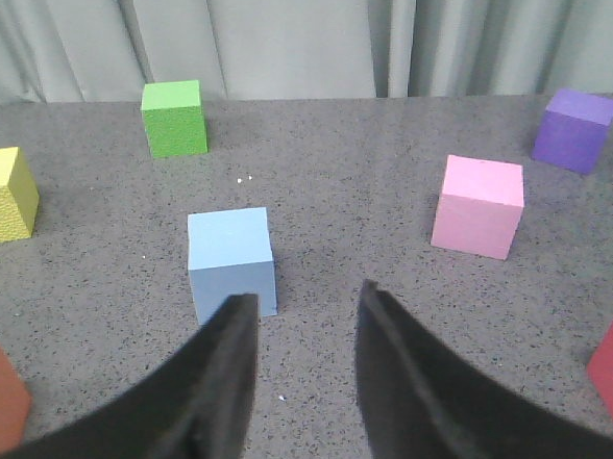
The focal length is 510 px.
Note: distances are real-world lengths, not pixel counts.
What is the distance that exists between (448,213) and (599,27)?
1.336 feet

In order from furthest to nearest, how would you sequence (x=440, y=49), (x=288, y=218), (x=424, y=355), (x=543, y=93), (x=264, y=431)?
(x=543, y=93) → (x=440, y=49) → (x=288, y=218) → (x=264, y=431) → (x=424, y=355)

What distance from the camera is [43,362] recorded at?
36.7 centimetres

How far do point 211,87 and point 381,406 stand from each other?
610 millimetres

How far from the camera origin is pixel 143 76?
2.112 ft

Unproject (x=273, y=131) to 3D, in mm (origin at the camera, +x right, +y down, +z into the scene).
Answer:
(-39, -117, 604)

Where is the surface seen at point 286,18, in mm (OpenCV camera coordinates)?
(-24, -254, 606)

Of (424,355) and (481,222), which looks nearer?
(424,355)

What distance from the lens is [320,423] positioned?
0.33 meters

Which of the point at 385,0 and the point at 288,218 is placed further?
the point at 385,0

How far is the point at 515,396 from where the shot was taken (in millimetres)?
77

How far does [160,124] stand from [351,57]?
10.11 inches

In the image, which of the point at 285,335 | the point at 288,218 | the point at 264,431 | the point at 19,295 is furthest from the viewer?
the point at 288,218

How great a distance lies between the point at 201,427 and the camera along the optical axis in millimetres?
73

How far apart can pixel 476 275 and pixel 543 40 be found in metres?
0.39

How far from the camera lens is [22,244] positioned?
0.46 m

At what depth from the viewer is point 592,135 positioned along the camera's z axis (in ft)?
1.66

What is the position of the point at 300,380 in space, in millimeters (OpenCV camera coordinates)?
(-4, 103, 354)

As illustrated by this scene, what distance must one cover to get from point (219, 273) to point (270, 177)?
0.20 meters

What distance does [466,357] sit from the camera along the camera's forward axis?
0.37 metres

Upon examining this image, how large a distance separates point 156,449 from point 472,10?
0.68m

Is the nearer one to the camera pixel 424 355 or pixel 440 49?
pixel 424 355

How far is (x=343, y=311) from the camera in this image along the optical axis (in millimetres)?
399
